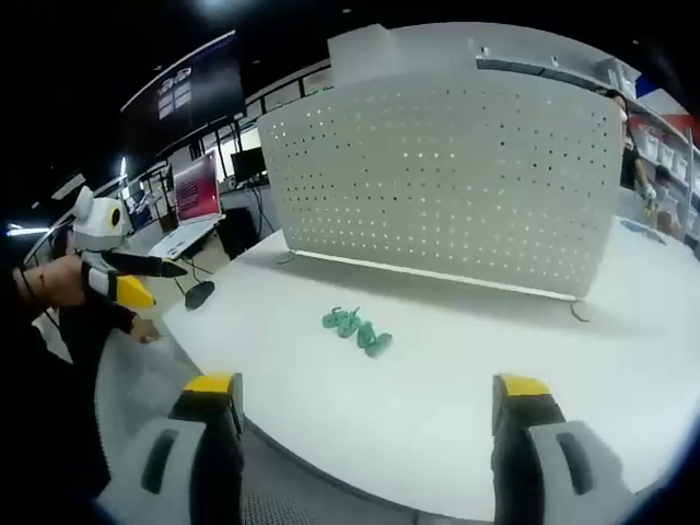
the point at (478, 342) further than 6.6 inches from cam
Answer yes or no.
yes
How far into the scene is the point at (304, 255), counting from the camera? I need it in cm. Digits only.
59.2
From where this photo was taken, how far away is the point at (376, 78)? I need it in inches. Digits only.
10.9
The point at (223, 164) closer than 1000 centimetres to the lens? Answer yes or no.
yes
